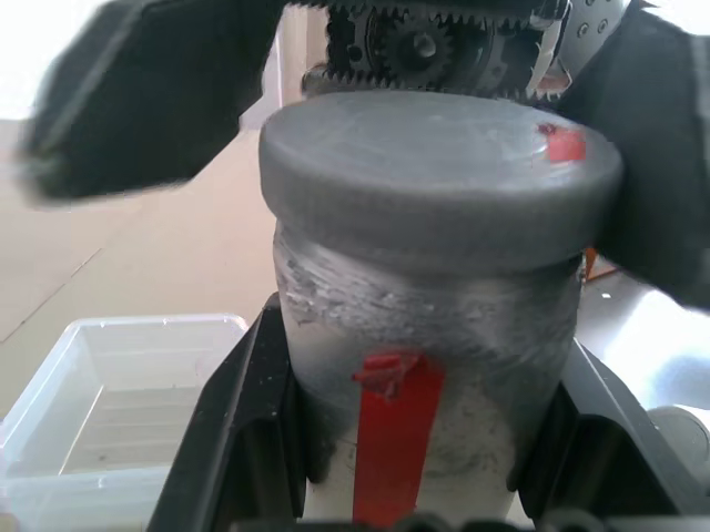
<question>Depth of the jar seen at (427, 365) from the viewer?</question>
<answer>5.5 cm.</answer>
<question>Tell me the distance from the camera to the spot at pixel (297, 441).</question>
<answer>6.7 cm.</answer>
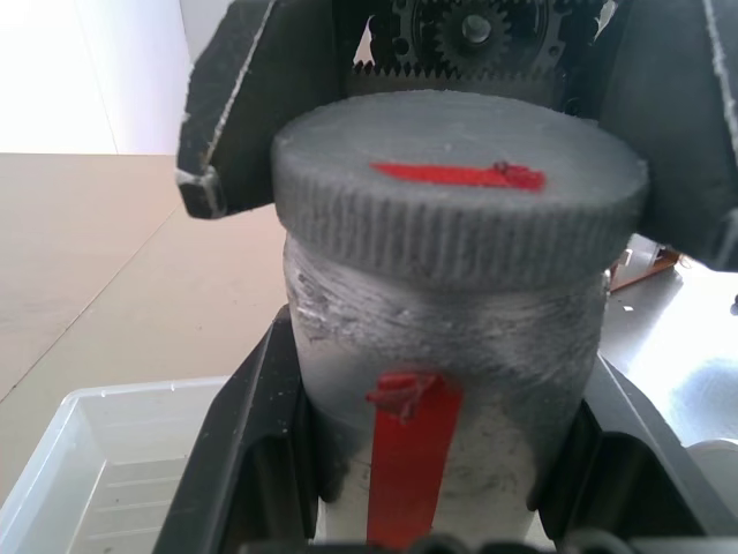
<question>Depth of the spot at pixel (180, 292) from the viewer?</question>
<answer>38.4 cm.</answer>
<question>Tell me the distance from the camera to the box seen at (97, 463).</question>
<answer>23.1 cm.</answer>
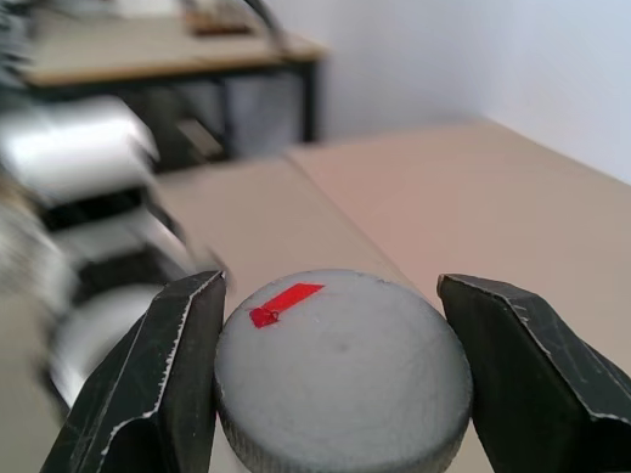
<question>Depth of the lid seen at (341, 382) from the viewer?</question>
<answer>7.9 cm.</answer>
<question>Tell me the distance from the camera to the spot at pixel (325, 332).</question>
<answer>8.8 cm.</answer>
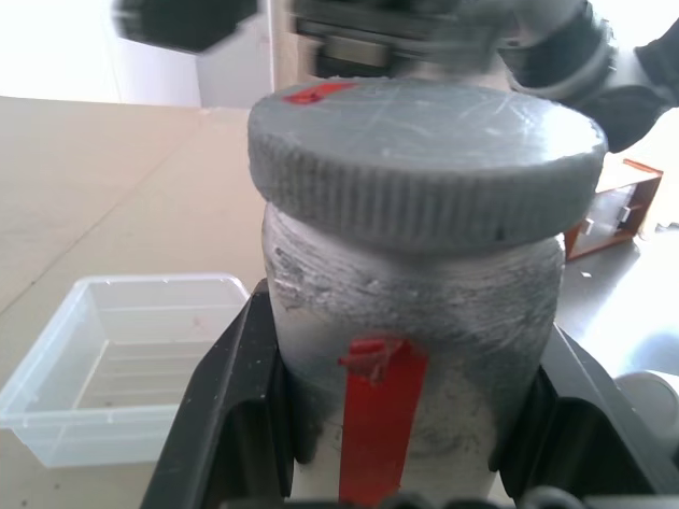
<question>Depth of the spot at pixel (185, 407) from the viewer?</question>
<answer>5.9 cm.</answer>
<question>Tell me the distance from the camera to the spot at pixel (313, 325).</question>
<answer>5.8 cm.</answer>
